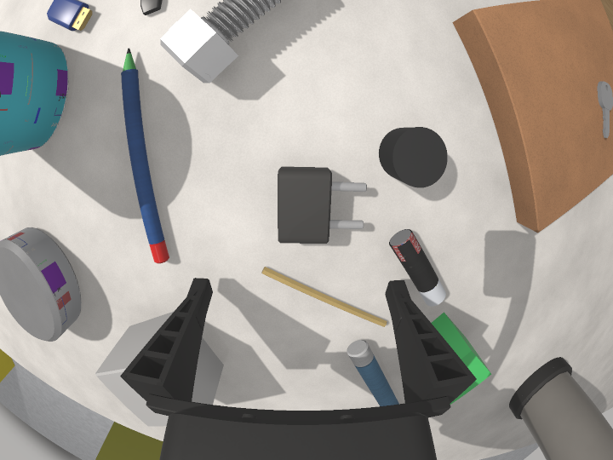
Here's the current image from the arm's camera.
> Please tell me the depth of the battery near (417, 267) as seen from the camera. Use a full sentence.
The camera's distance to the battery near (417, 267) comes out to 14.2 centimetres.
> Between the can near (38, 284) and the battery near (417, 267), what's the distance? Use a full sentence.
The distance of the can near (38, 284) from the battery near (417, 267) is about 23.2 centimetres.
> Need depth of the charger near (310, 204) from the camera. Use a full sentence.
The z-distance from the camera to the charger near (310, 204) is 12.7 centimetres.
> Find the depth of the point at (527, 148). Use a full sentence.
The camera is separated from the point at (527, 148) by 11.2 centimetres.
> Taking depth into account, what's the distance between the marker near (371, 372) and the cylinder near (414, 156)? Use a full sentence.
The segment joining the marker near (371, 372) and the cylinder near (414, 156) has a length of 13.7 centimetres.
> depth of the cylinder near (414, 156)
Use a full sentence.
The z-distance from the camera to the cylinder near (414, 156) is 11.4 centimetres.
